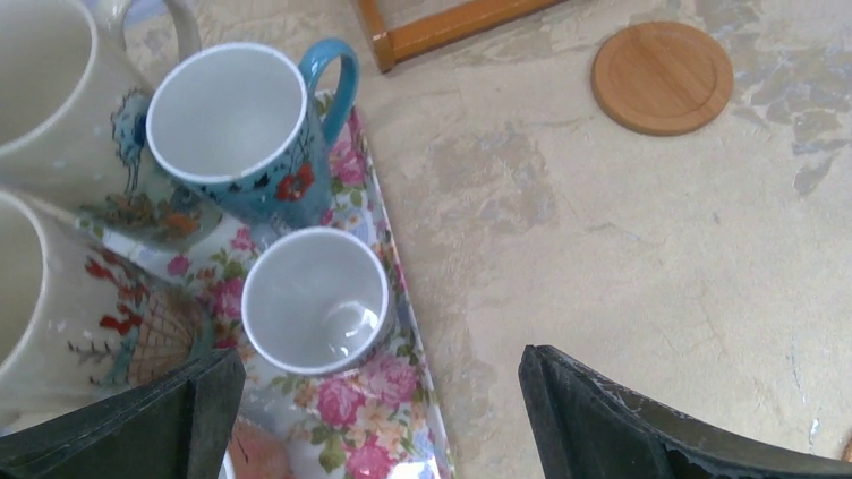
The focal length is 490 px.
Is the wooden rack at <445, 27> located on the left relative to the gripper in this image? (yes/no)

no

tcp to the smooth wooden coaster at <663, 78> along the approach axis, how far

Around 23.7 centimeters forward.

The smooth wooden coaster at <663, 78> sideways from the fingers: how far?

18.0 centimeters right, roughly.

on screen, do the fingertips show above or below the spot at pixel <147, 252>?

The fingertips appear below the spot at pixel <147, 252> in the picture.

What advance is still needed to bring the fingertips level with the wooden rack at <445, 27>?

Roughly 27.4 centimeters.

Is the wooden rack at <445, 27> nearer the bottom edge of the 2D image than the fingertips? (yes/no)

No.

